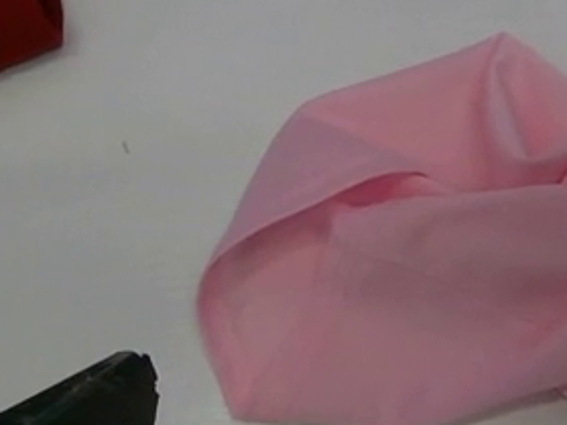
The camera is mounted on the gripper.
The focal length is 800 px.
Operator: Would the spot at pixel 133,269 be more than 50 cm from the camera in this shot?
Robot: no
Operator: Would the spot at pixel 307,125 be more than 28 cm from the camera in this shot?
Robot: yes
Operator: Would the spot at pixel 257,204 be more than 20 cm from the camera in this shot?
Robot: yes
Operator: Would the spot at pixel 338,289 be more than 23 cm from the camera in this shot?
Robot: yes
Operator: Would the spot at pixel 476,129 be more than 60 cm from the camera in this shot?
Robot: no
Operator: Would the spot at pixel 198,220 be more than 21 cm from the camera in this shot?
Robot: yes
